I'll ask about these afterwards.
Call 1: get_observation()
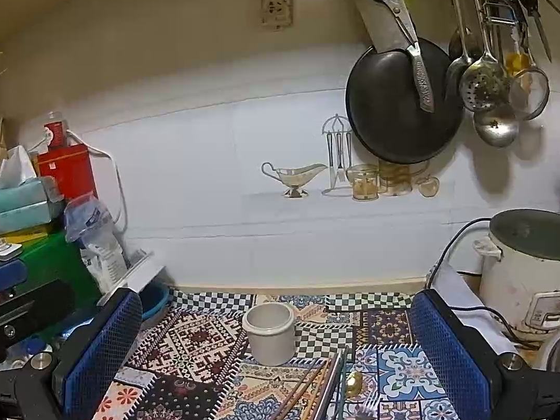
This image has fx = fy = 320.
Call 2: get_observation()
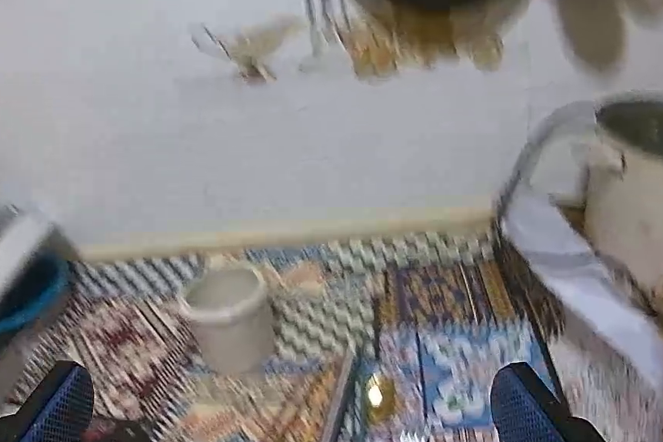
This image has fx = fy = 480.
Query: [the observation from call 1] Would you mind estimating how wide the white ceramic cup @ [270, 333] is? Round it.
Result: 8 cm.
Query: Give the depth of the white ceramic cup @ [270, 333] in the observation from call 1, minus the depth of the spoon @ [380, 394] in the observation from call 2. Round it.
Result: 7 cm.
